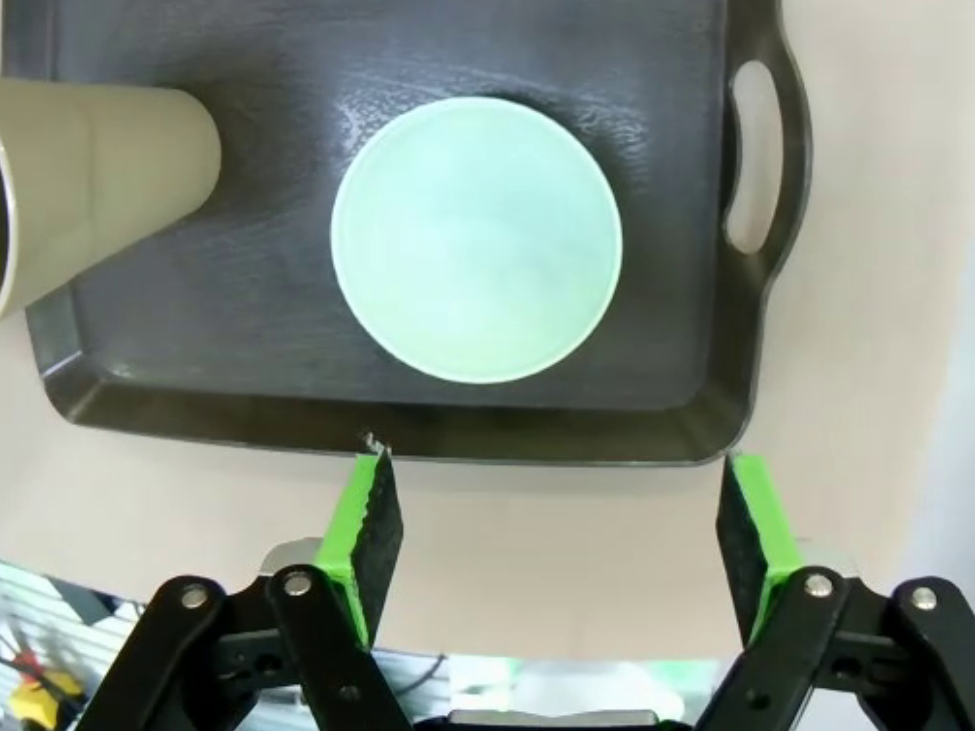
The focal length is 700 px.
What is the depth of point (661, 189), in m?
0.314
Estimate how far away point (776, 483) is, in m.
0.358
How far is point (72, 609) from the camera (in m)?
0.611
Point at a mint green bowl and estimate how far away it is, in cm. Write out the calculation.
Pixel: (473, 222)
Edge pixels: (332, 240), (621, 240)
Apparent span = 621 - 332 = 289 px
Real span: about 11.3 cm
Depth = focal length * real span / apparent span = 700 * 11.3 / 289 = 27.4 cm
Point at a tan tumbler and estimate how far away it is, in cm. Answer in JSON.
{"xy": [47, 177], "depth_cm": 17.6}
